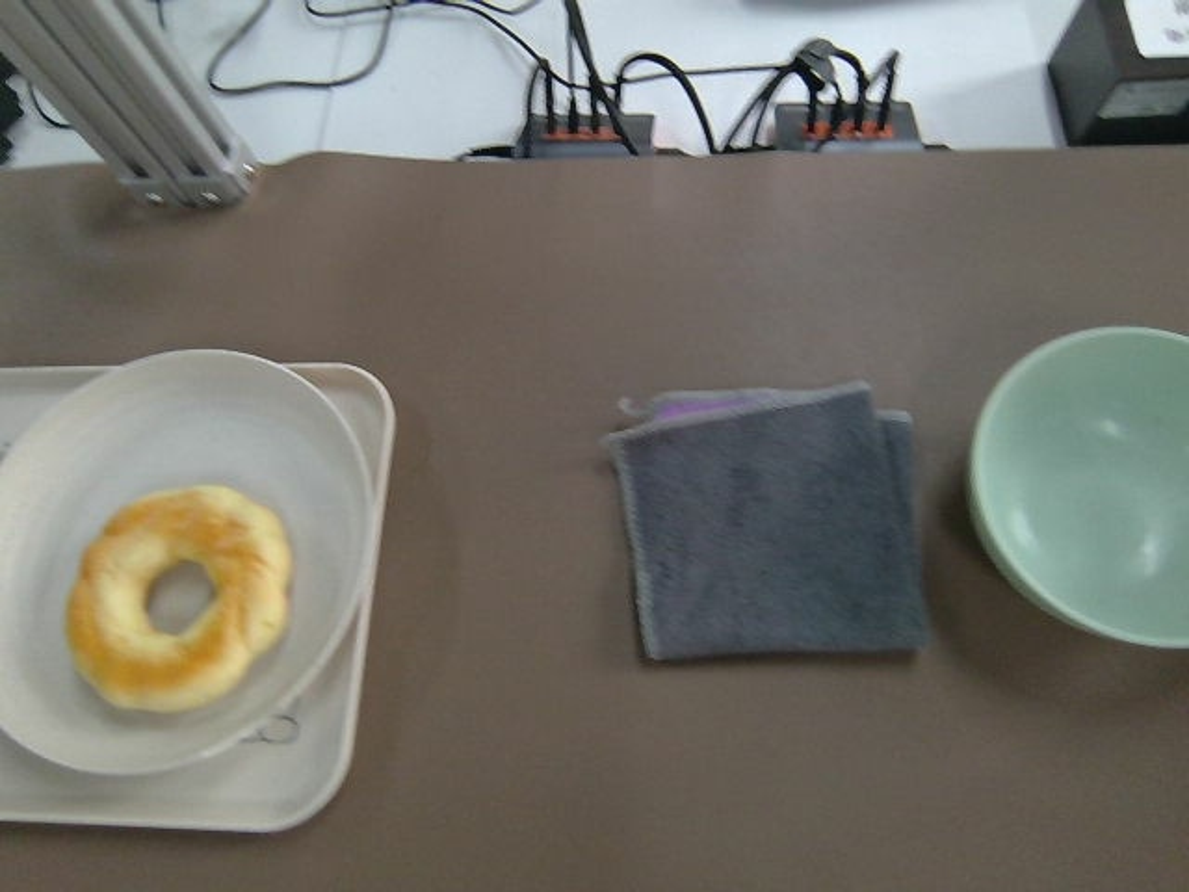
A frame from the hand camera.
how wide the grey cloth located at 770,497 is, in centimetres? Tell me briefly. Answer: The estimated width of the grey cloth located at 770,497 is 12.8 cm.
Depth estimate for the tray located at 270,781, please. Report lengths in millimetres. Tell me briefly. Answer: The distance between the lens and the tray located at 270,781 is 381 mm.
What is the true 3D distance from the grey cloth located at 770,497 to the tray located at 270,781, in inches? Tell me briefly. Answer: The grey cloth located at 770,497 and the tray located at 270,781 are 10.1 in apart.
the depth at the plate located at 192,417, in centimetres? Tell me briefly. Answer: Relative to the camera, the plate located at 192,417 sits at a depth of 43.7 cm.
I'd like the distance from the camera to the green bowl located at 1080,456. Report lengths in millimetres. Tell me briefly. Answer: The camera is separated from the green bowl located at 1080,456 by 384 mm.
